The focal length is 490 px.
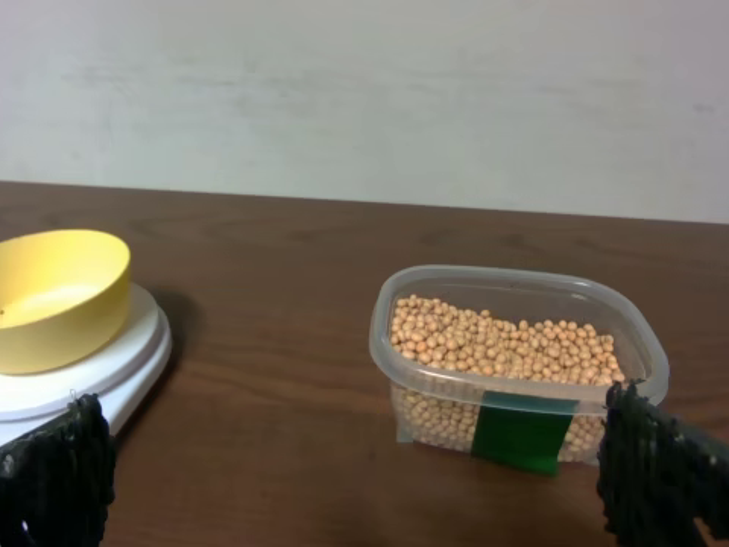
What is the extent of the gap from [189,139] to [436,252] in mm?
344

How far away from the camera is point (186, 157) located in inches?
24.43

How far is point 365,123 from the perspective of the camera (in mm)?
575

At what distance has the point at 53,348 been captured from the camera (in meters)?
0.276

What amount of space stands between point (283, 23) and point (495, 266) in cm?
34.4

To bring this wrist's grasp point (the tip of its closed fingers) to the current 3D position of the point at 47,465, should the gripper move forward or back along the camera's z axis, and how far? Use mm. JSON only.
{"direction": "back", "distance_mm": 21}

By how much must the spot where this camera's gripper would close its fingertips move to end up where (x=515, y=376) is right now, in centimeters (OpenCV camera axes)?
(8.4, 2.1, 17.2)

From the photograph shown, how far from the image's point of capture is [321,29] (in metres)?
0.527

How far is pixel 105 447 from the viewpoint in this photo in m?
0.091

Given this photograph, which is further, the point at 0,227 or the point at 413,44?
the point at 0,227

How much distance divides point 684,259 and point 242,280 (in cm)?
43.1

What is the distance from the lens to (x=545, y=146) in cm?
56.9

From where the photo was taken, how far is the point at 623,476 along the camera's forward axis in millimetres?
92

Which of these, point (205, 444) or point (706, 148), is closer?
point (205, 444)

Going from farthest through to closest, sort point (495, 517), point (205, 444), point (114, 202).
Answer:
point (114, 202)
point (205, 444)
point (495, 517)

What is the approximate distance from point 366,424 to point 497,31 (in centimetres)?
42.3

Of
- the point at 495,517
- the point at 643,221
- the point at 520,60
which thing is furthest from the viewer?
the point at 643,221

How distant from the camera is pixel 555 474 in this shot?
0.924 ft

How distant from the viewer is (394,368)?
0.842 ft

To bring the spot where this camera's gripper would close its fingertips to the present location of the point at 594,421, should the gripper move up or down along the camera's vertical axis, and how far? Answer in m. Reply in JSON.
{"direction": "down", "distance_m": 0.041}

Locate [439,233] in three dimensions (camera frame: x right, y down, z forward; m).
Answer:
(0.082, -0.044, 0.543)

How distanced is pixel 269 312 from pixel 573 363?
0.241 m

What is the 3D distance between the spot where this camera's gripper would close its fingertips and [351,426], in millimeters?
225

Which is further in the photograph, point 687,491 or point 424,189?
point 424,189

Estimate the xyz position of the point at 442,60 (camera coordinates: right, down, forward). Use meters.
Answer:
(0.084, -0.230, 0.530)

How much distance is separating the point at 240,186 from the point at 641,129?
1.560ft

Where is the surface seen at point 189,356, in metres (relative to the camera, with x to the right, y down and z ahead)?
(-0.133, 0.063, 0.369)
